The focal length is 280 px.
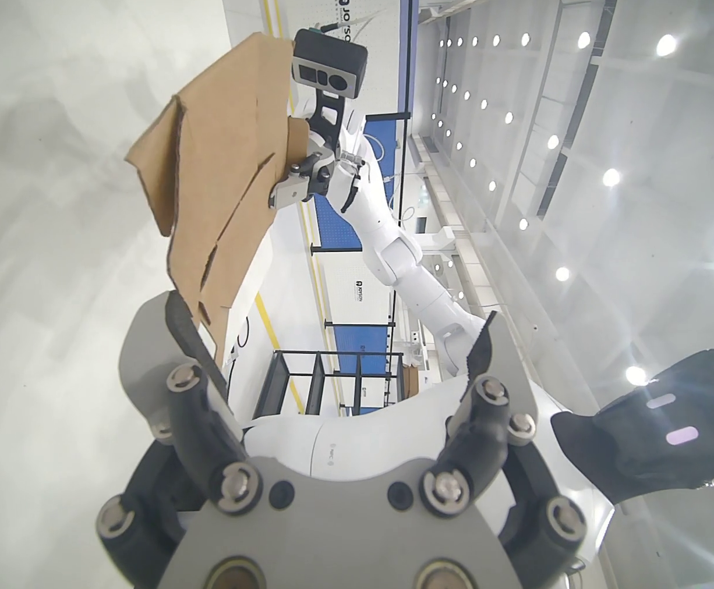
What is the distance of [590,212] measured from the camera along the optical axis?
12.444ft

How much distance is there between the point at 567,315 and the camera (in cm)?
425.2

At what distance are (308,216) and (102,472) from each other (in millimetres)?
3223

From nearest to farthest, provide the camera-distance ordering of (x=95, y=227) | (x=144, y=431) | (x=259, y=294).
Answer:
(x=95, y=227), (x=144, y=431), (x=259, y=294)

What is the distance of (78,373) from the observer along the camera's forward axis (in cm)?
22.5

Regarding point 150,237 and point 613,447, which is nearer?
point 150,237

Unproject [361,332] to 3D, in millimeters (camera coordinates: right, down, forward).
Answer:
(70, 554, 4062)

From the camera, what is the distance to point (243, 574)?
4.5 centimetres

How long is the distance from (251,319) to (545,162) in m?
4.962

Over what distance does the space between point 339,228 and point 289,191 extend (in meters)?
3.118

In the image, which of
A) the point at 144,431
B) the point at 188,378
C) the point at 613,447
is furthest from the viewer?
the point at 613,447

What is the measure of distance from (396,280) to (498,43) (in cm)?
684.3

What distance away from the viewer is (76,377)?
22.3 cm

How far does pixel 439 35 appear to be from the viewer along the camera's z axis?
5.926 m

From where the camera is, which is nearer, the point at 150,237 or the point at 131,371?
the point at 131,371

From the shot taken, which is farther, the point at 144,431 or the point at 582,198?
the point at 582,198

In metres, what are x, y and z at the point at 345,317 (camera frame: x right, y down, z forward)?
(-0.171, 0.344, 4.167)

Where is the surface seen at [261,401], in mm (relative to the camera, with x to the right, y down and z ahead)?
(-713, 800, 2021)

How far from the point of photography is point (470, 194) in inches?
249.15

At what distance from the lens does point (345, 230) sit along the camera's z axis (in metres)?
3.307

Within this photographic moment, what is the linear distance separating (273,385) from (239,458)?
90.25 inches

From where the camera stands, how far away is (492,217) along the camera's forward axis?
571.1 cm

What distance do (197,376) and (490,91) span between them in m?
7.077
